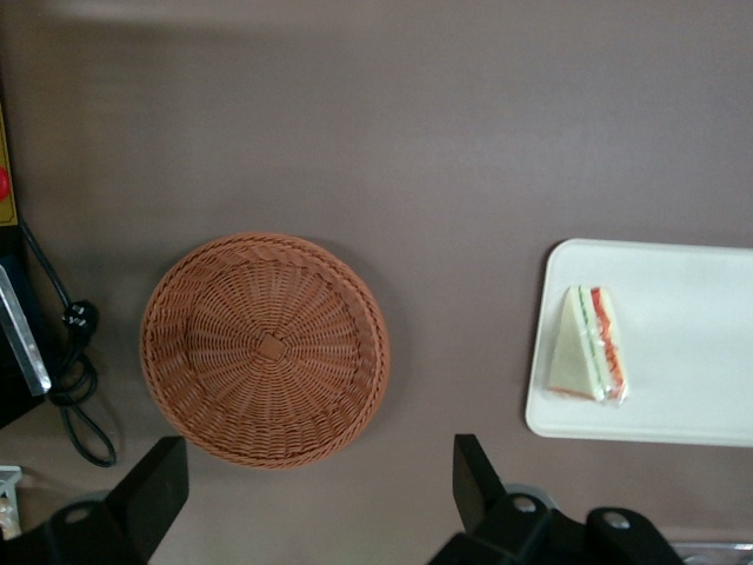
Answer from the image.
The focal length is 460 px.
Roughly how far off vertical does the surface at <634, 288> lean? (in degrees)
90 degrees.

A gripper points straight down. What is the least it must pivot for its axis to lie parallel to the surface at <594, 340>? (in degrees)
42 degrees.

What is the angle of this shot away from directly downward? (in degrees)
12 degrees.

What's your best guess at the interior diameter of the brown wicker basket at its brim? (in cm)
27.4 cm.

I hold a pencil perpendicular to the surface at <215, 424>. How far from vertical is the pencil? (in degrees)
53 degrees.

